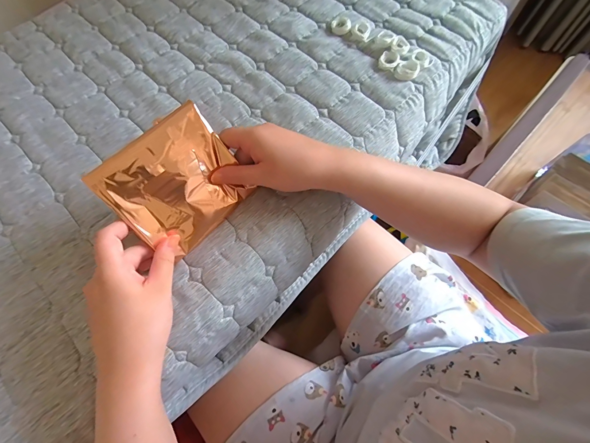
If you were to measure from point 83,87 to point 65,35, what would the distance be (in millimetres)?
123

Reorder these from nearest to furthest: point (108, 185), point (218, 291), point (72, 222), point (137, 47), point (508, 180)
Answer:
1. point (108, 185)
2. point (218, 291)
3. point (72, 222)
4. point (137, 47)
5. point (508, 180)

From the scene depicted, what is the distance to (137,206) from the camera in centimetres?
28.9

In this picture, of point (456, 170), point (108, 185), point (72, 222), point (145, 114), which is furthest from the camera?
point (456, 170)

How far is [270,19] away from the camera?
1.573 ft

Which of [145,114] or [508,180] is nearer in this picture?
[145,114]

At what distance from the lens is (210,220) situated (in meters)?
0.34

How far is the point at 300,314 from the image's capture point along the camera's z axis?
997 millimetres

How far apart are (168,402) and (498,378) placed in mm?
358

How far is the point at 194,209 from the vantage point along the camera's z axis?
32.3 centimetres

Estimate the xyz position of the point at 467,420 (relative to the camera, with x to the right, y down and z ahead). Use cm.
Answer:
(14.5, 16.7, 24.8)

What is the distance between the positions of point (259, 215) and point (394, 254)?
31.0 centimetres

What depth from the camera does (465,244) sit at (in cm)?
36.0

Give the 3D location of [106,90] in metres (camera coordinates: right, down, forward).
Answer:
(-0.276, -0.192, 0.432)

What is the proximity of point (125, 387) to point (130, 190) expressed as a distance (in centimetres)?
17.2

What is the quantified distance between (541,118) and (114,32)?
103.1cm

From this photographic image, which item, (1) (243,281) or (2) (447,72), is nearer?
(1) (243,281)

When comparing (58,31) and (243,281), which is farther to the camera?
(58,31)

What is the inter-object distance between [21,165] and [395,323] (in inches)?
23.08

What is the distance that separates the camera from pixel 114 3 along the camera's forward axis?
49.9cm

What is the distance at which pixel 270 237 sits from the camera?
0.34 m

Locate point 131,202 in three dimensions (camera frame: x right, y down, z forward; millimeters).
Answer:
(-158, -19, 285)

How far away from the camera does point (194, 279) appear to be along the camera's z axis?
324 millimetres
